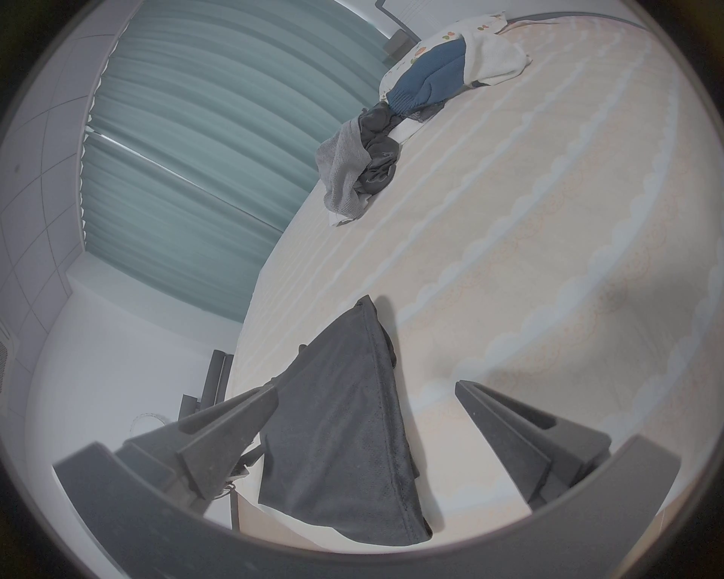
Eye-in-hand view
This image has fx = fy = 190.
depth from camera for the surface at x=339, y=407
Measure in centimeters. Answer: 16.4 cm
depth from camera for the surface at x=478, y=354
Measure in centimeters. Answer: 11.6 cm
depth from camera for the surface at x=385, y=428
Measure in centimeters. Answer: 13.0 cm
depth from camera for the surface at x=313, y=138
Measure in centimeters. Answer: 114.6 cm
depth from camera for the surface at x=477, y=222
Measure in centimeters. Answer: 15.4 cm
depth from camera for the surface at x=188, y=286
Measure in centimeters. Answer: 180.9 cm
